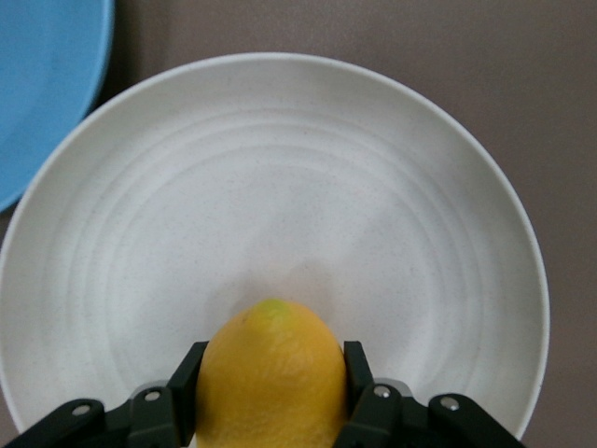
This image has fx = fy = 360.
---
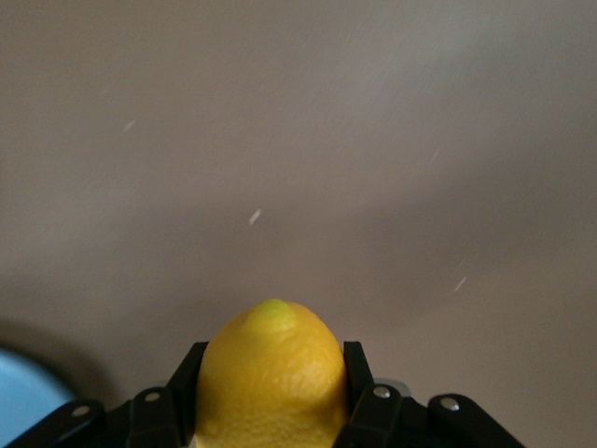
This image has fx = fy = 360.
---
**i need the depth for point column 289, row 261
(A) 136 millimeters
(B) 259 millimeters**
(B) 259 millimeters

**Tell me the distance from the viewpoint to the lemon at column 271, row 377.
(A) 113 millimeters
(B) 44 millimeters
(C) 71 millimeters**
(A) 113 millimeters

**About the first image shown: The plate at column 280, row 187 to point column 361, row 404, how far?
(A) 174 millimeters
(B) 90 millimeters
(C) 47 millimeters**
(B) 90 millimeters

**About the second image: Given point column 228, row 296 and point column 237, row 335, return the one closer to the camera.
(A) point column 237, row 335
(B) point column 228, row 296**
(A) point column 237, row 335

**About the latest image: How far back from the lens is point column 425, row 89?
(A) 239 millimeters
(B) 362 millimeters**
(A) 239 millimeters

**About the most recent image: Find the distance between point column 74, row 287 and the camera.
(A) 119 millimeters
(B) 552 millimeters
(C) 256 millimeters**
(C) 256 millimeters

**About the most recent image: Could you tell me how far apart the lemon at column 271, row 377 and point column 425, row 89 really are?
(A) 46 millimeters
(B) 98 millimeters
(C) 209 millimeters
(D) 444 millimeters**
(C) 209 millimeters

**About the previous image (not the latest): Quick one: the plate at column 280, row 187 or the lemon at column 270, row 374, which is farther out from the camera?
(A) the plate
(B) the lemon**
(A) the plate

